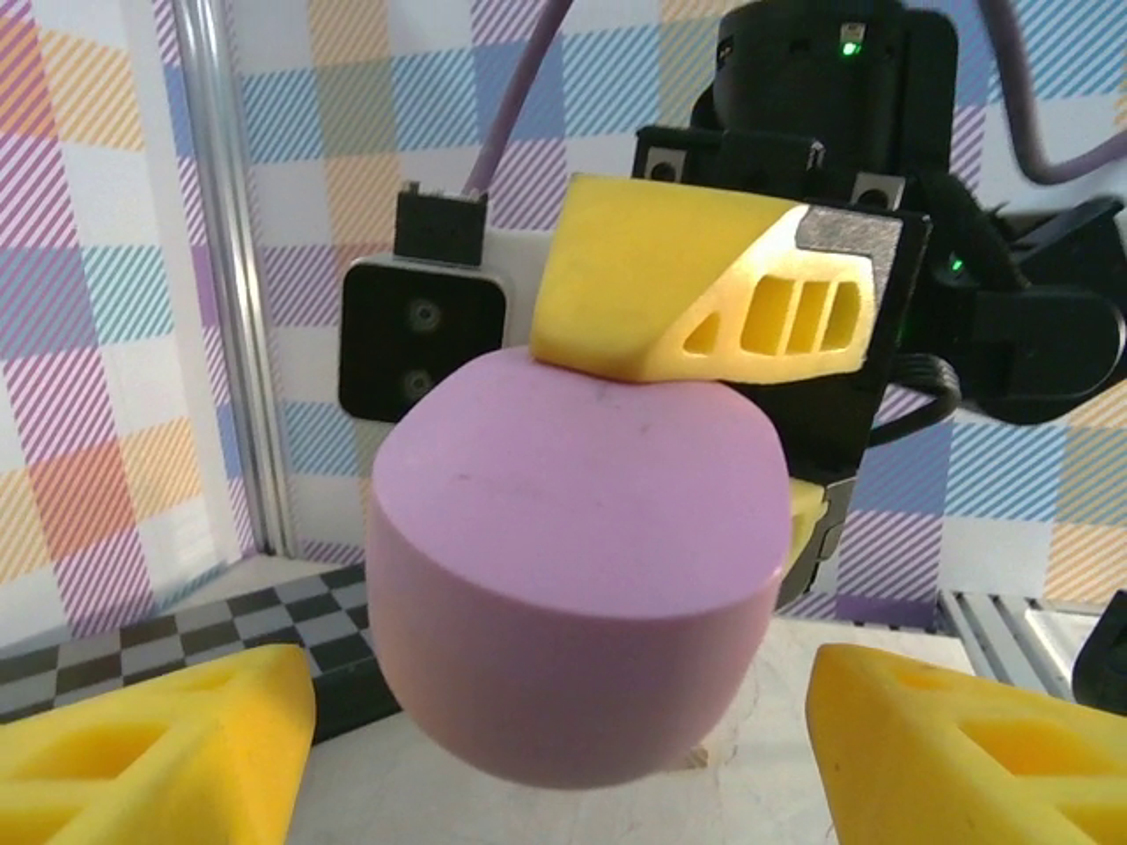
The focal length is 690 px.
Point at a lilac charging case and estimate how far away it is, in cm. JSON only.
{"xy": [560, 668], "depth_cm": 5.4}
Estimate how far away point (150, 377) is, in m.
0.688
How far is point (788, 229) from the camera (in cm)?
8.8
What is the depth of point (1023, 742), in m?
0.066
